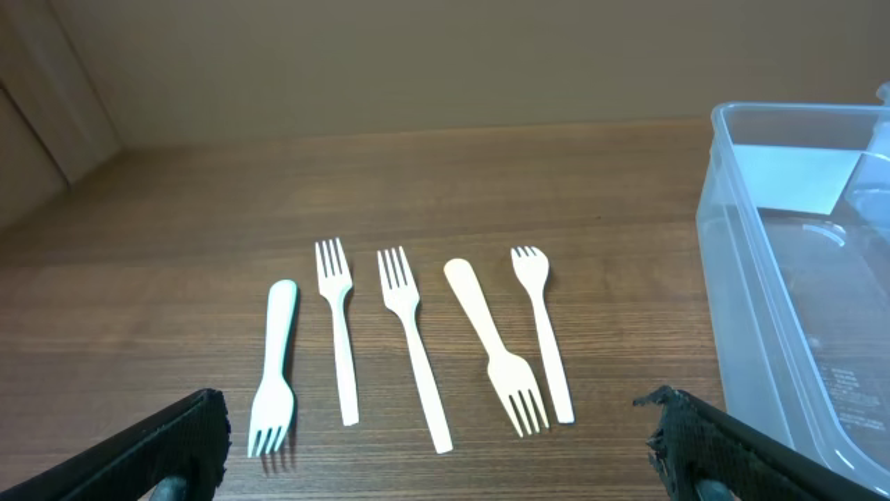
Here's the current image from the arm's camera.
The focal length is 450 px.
Operator: which way to slide the white fork at (x=335, y=279) so it lines up with the gripper, left or right in the photo? Answer in JSON.
Robot: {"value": "right"}
Operator: If the gripper stays put, does the pale handle at (x=459, y=270) need to shift left to align with it? Answer in JSON.
Robot: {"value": true}
Operator: Does a 18cm forward stroke of the gripper leave the fingertips short of the pale handle at (x=459, y=270)? Answer in JSON.
Robot: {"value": true}
